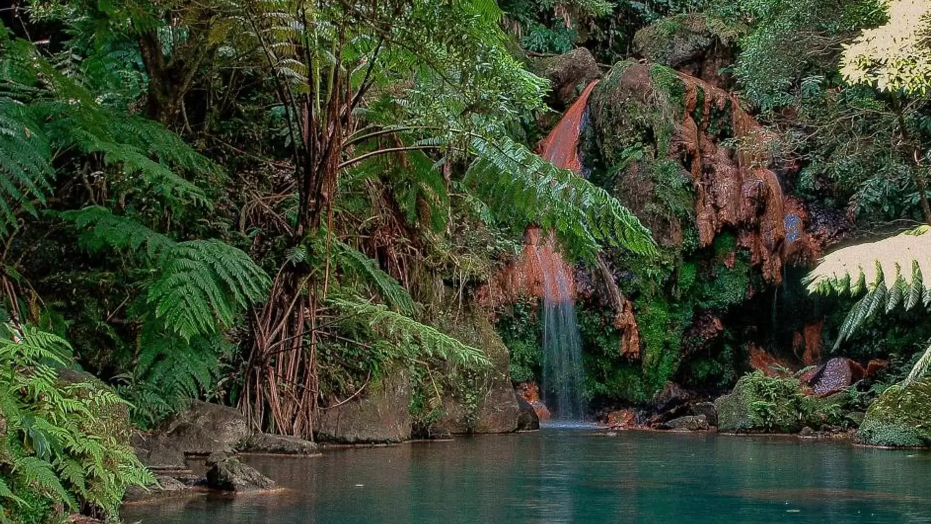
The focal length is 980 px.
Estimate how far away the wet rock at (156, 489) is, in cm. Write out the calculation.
Edges: (123, 498), (193, 487)
Physical span ≈ 32.8 cm
Apparent span = √((193 - 123)² + (498 - 487)²) = 71 px
Depth = focal length × physical span / apparent span = 980 × 32.8 / 71 = 452.7 cm
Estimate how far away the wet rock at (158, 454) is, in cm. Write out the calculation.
Edges: (134, 450), (185, 457)
Physical span ≈ 27.8 cm
Apparent span = √((185 - 134)² + (457 - 450)²) = 51 px
Depth = focal length × physical span / apparent span = 980 × 27.8 / 51 = 534.2 cm
